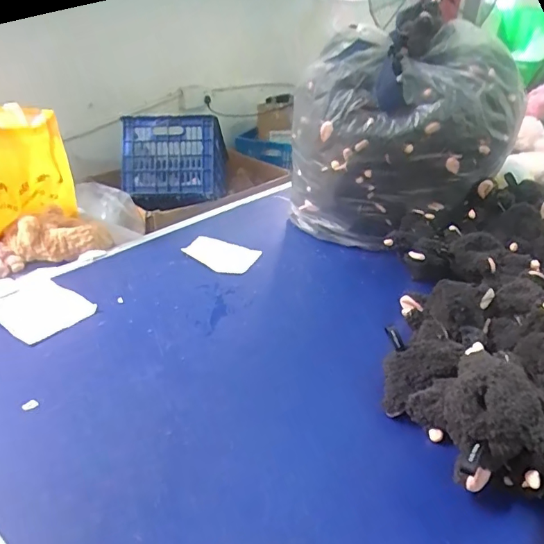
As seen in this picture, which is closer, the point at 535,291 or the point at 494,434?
the point at 494,434

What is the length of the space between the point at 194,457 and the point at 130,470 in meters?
0.058

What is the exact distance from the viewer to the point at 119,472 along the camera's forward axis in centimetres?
42.2

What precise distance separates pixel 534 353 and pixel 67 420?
1.608 ft

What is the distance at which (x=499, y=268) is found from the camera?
0.670 metres

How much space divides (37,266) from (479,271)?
679 mm

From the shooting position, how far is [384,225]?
810 mm

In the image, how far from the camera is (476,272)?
688mm

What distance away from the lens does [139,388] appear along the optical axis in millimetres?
512

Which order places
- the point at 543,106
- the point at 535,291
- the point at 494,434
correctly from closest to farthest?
the point at 494,434, the point at 535,291, the point at 543,106

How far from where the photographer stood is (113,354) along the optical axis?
551mm

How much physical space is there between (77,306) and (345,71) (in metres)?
0.544

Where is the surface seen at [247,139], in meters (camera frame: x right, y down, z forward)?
(-0.122, -0.656, 2.324)

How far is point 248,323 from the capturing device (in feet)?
2.025

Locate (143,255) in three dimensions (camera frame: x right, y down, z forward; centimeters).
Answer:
(-20.9, -2.7, 76.4)

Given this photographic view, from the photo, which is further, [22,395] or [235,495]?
[22,395]

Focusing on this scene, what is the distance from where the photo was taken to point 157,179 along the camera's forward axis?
1.703 metres

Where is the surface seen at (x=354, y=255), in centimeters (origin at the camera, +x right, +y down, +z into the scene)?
(14.5, -2.9, 82.0)

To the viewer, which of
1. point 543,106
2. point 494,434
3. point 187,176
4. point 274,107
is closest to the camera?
point 494,434

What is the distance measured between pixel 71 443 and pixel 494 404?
37.8cm

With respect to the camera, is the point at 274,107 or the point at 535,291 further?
the point at 274,107

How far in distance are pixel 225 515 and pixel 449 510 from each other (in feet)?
0.635

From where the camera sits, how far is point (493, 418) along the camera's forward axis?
1.214ft
